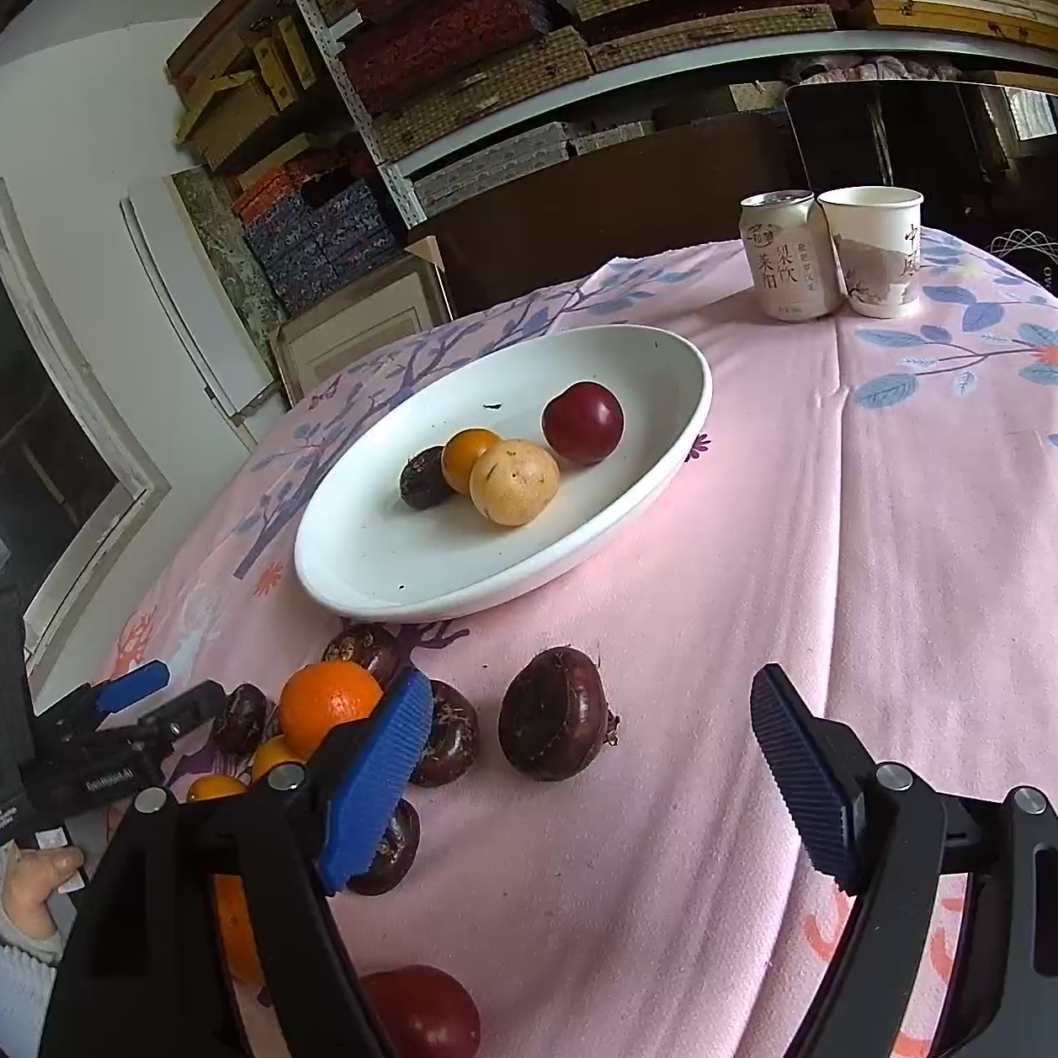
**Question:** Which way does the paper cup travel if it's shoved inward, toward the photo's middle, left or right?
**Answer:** left

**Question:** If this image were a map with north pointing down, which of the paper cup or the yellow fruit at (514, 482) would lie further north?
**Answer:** the yellow fruit

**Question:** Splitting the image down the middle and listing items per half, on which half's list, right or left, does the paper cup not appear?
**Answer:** left

